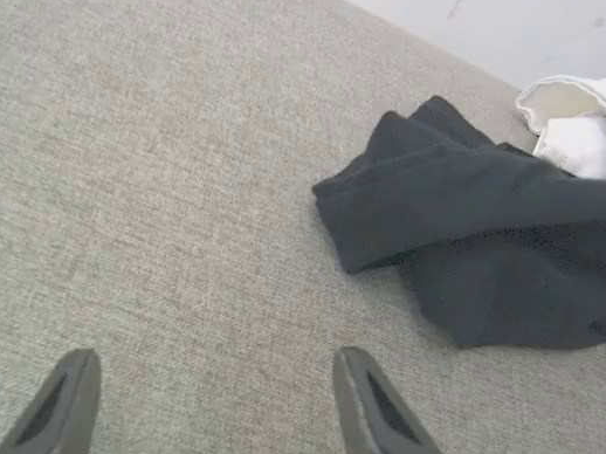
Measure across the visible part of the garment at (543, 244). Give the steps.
True size ≈ 5.4 cm
Opposite edges: (504, 343), (571, 176)
Size in pixels = √((571 - 504)² + (343 - 176)²) = 180 px
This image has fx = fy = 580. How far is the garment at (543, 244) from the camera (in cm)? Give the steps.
Depth = focal length · true size / size in pixels = 580 · 5.4 / 180 = 17.4 cm
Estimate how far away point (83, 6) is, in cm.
21.7
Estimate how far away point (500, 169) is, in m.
0.162
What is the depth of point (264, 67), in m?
0.235
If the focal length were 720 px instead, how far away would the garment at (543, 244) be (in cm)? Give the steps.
Depth = focal length · true size / size in pixels = 720 · 5.4 / 180 = 21.6 cm
